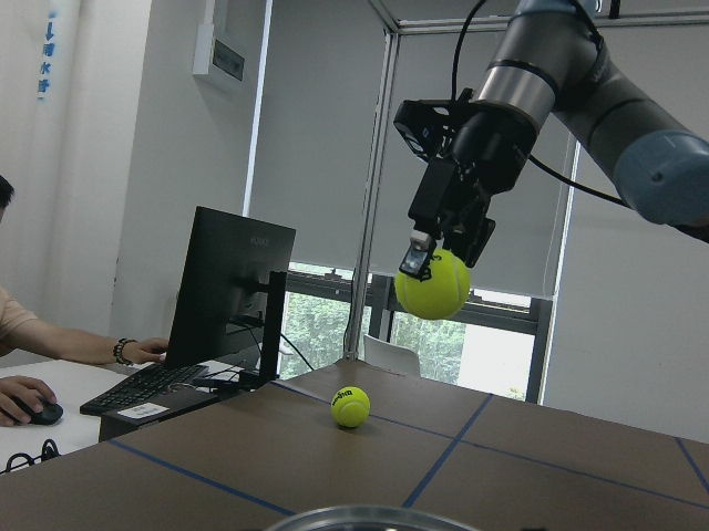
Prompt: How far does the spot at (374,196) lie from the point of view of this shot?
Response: The z-distance from the camera to the spot at (374,196) is 1.39 m.

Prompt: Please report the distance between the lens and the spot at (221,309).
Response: The distance between the lens and the spot at (221,309) is 1.09 m.

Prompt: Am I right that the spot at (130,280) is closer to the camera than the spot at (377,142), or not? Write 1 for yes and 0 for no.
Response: 0

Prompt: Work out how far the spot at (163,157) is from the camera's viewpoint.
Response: From the lens, the spot at (163,157) is about 2.24 m away.

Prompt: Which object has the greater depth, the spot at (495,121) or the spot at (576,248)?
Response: Out of the spot at (495,121) and the spot at (576,248), the one further from the camera is the spot at (576,248).

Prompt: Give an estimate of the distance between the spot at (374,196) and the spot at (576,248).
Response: From the spot at (374,196) to the spot at (576,248) it is 1.25 m.

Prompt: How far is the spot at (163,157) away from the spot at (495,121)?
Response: The Euclidean distance from the spot at (163,157) to the spot at (495,121) measures 2.05 m.

